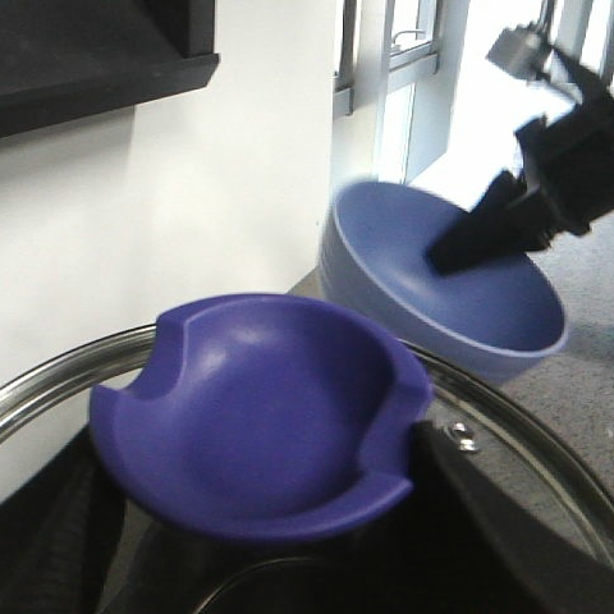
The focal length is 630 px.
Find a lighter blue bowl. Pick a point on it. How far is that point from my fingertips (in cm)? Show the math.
Where the fingertips would meet: pixel (262, 460), depth ≈ 11.6 cm
Lighter blue bowl: pixel (491, 319), depth ≈ 38.8 cm
Forward = object depth − fingertip depth = 38.8 − 11.6 = 27.2 cm
Right of the fingertips ≈ 14.0 cm
Down from the fingertips ≈ -1.0 cm
Total distance = √(forward² + right² + down²) = √(27.2² + 14.0² + (-1.0)²) = 30.6 cm
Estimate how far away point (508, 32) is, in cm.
37.4
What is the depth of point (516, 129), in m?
0.377
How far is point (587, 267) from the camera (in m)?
0.872
